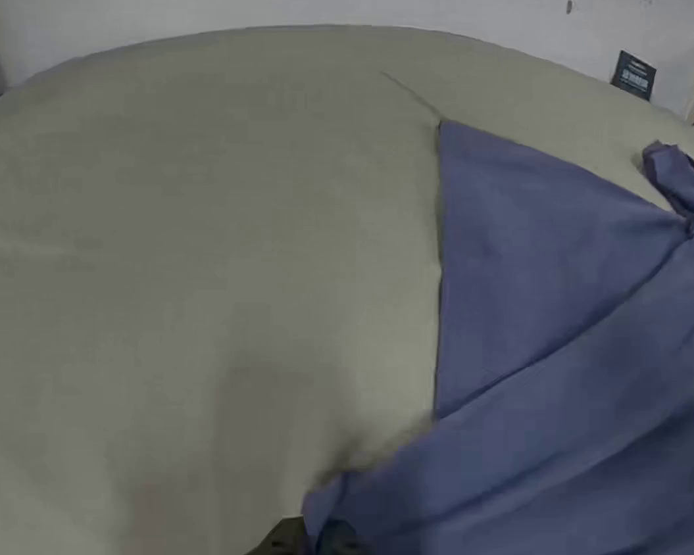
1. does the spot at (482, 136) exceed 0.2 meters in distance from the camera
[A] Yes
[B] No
[A] Yes
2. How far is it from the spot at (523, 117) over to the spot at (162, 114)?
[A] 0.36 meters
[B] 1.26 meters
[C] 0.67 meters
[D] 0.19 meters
[A] 0.36 meters
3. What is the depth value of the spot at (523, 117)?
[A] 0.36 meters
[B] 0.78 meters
[A] 0.36 meters
